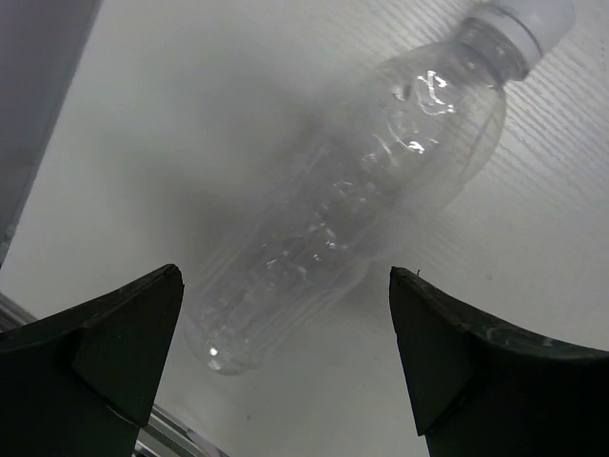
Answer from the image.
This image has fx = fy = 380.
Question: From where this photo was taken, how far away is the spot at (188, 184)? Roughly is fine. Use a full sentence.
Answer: The depth of the spot at (188, 184) is 22 centimetres.

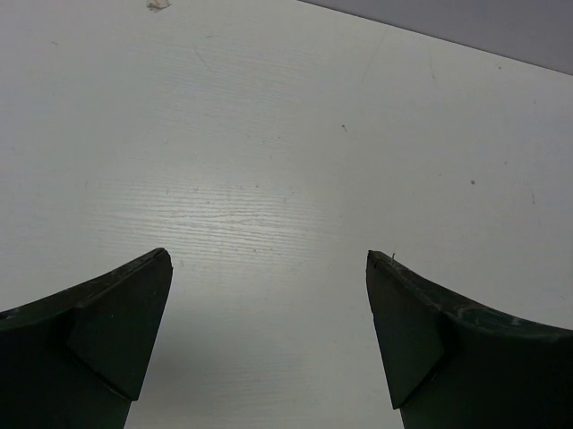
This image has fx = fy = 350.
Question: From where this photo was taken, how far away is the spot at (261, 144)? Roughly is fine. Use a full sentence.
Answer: The depth of the spot at (261, 144) is 41 centimetres.

